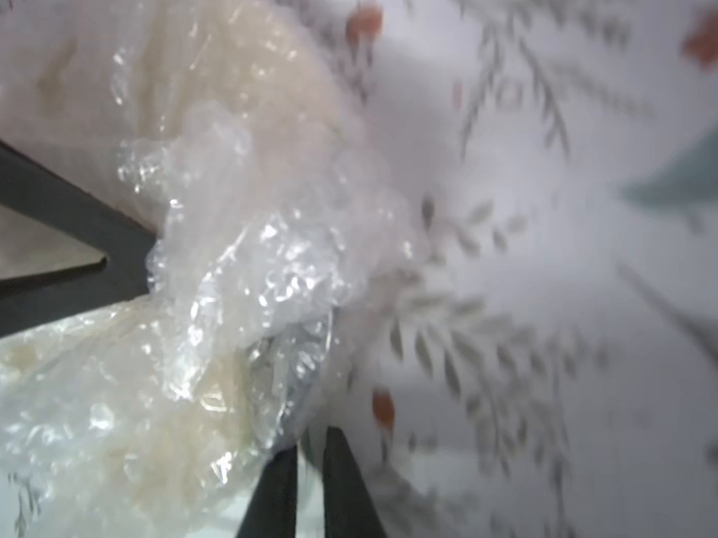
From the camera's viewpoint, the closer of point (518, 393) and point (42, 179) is point (42, 179).
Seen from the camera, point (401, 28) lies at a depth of 9.7cm.
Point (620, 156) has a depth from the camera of 8.4cm.
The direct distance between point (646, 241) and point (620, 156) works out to 1.8cm.
